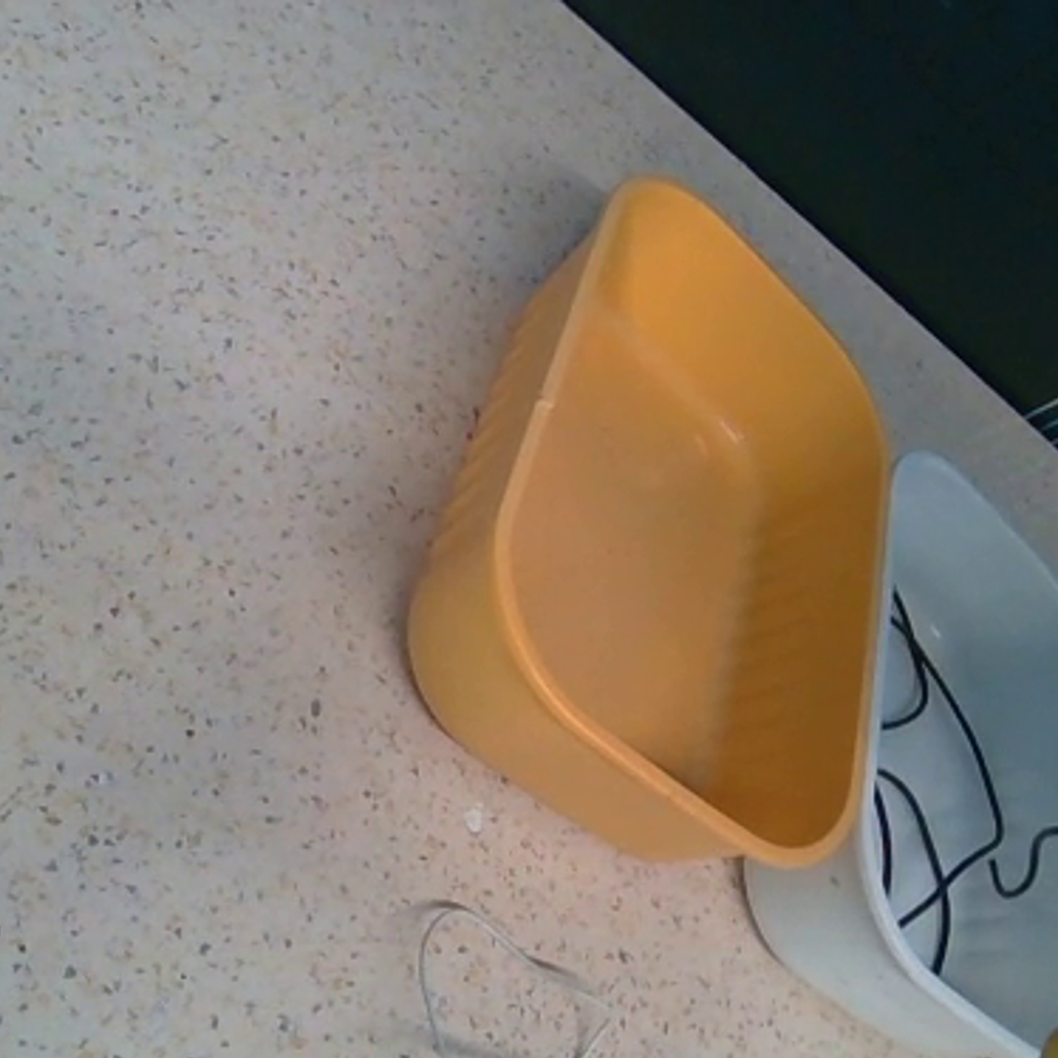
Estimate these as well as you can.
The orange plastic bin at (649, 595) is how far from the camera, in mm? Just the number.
431
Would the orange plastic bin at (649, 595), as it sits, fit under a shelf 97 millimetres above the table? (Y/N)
Y
